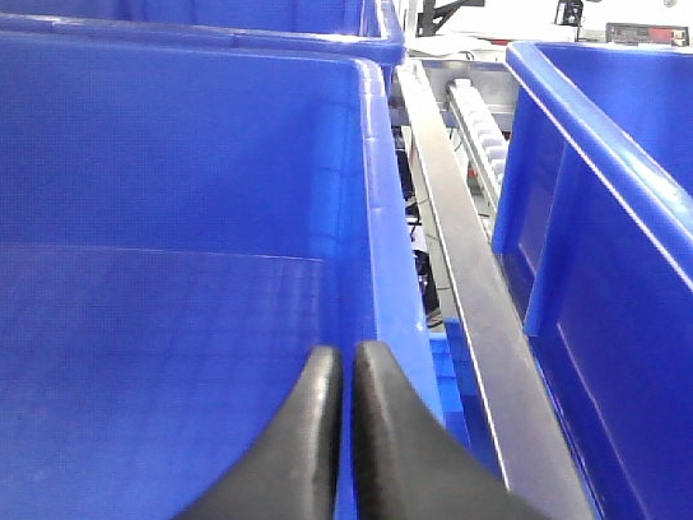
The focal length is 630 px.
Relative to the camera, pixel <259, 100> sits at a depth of 41.2 cm.
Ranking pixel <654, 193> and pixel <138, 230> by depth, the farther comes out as pixel <138, 230>.
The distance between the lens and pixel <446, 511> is 6.9 cm.
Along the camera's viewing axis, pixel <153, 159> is 43.2 cm out.
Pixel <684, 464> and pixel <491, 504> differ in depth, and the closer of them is pixel <491, 504>.
